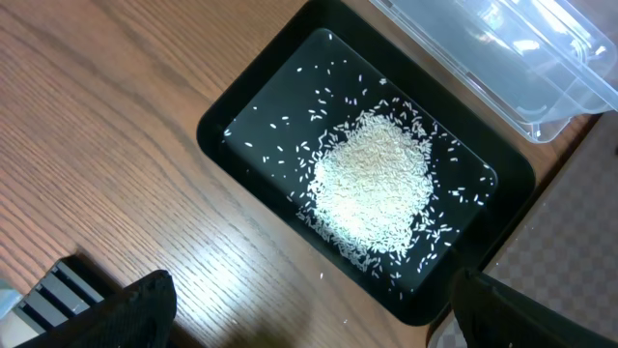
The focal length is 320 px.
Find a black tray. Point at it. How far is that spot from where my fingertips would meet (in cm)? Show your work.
Where the fingertips would meet: pixel (308, 286), depth ≈ 9.5 cm
Black tray: pixel (326, 33), depth ≈ 32.4 cm
Forward = object depth - fingertip depth = 32.4 - 9.5 = 22.9 cm
Right of the fingertips ≈ 1.7 cm
Down from the fingertips ≈ -18.0 cm
Straight-line distance = sqrt(forward^2 + right^2 + down^2) = sqrt(22.9^2 + 1.7^2 + (-18.0)^2) = 29.2 cm
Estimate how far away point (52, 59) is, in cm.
31.1
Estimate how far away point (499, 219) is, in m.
0.301
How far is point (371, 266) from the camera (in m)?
0.308
